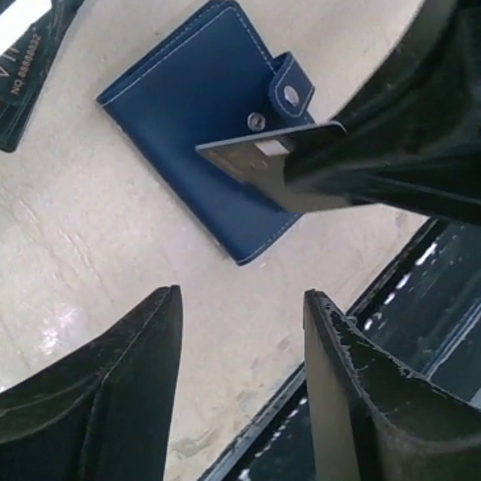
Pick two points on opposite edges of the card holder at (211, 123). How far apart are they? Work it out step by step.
True span ≈ 8.2 cm
Edges: (167, 184), (302, 70)
Apparent span = √((302 - 167)² + (184 - 70)²) = 177 px
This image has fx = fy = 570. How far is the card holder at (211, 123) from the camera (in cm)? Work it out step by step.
Depth = focal length × true span / apparent span = 570 × 8.2 / 177 = 26.4 cm
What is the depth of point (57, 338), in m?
0.255
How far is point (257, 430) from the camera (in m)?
0.315
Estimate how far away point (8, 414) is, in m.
0.069
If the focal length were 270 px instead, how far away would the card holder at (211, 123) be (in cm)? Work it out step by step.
Depth = focal length × true span / apparent span = 270 × 8.2 / 177 = 12.5 cm
